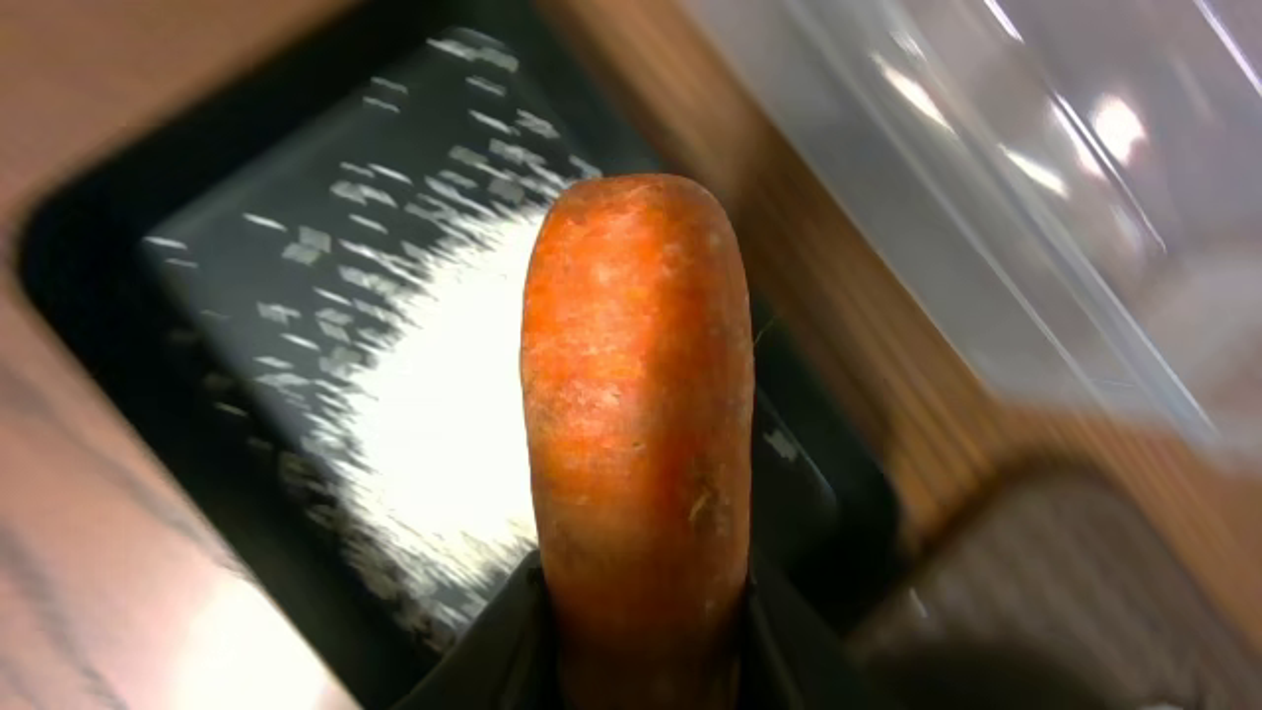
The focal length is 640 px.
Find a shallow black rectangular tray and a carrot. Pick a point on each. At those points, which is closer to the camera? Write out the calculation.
Shallow black rectangular tray: pixel (825, 515), depth ≈ 26.6 cm
Carrot: pixel (637, 348), depth ≈ 7.0 cm
Depths: 7.0 < 26.6
Closer: carrot
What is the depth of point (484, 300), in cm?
24.8
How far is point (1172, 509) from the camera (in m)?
0.289
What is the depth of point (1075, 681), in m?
0.279
